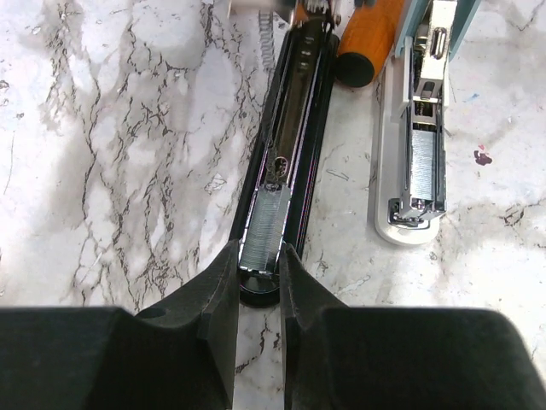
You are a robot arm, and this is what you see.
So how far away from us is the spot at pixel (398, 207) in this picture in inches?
6.3
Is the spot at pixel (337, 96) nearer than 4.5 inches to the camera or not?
No.
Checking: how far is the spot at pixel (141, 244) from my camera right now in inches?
6.7
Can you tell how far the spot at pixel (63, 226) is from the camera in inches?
6.8
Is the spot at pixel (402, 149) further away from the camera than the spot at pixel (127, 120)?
No.
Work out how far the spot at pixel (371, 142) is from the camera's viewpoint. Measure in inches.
7.1
